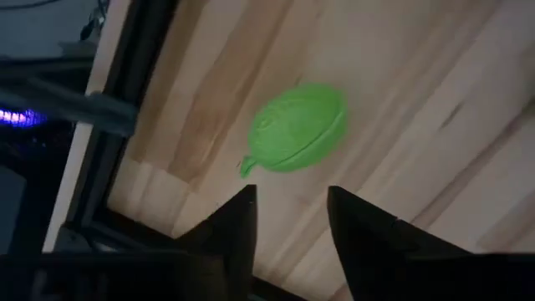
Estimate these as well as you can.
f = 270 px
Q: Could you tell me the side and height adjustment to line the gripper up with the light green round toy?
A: right 8 mm, then up 16 mm
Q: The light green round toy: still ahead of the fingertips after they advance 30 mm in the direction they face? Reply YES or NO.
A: YES
